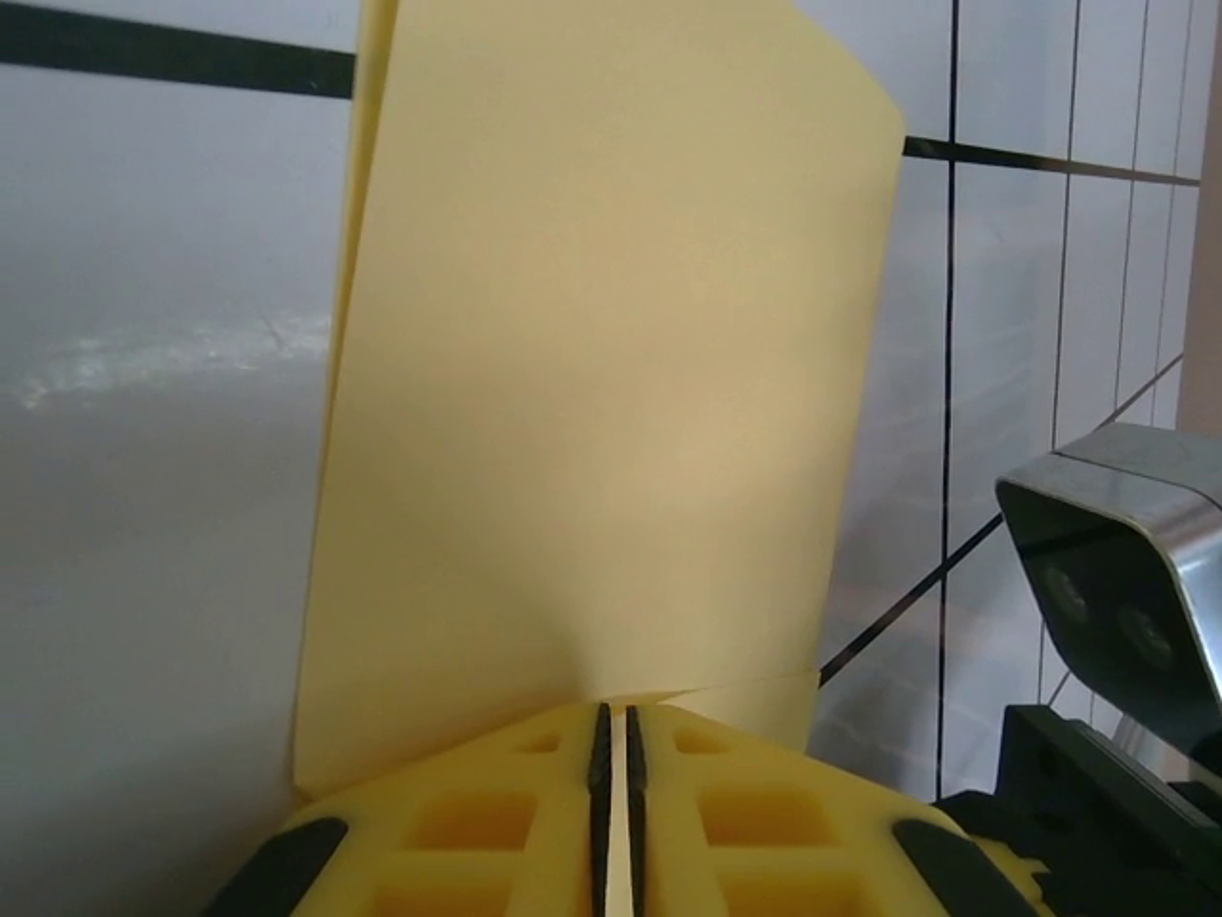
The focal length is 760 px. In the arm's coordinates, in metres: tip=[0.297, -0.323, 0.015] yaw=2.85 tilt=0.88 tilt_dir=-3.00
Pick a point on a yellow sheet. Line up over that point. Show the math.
Yellow sheet: pixel (621, 234)
Where the gripper would land: (577, 720)
Gap right in the image ≈ 0.007 m
Gap up in the image ≈ 0.061 m
Image right, in the arm's axes = (cos(yaw), sin(yaw)) = (cos(2.85), sin(2.85)) = (-0.958, 0.287)
Image up, in the arm's axes = (-sin(yaw), cos(yaw)) = (-0.287, -0.958)
Move = gap right * image right + gap up * image up = 0.007 * (-0.958, 0.287) + 0.061 * (-0.287, -0.958) = (-0.024, -0.056) m
Goal = tip + move = (0.297, -0.323) + (-0.024, -0.056) = (0.273, -0.379) m
Distance to move = sqrt((-0.024)^2 + (-0.056)^2) = 0.061 m
Lined up already (within 0.02 m)? 0.061 >= 0.02, so no
